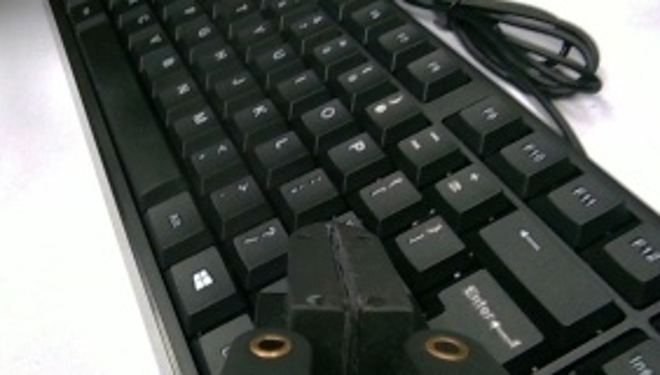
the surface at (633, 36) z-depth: 0.212 m.
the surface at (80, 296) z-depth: 0.156 m.
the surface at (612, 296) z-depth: 0.121 m.
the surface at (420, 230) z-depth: 0.137 m.
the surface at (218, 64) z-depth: 0.193 m.
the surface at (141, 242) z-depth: 0.150 m.
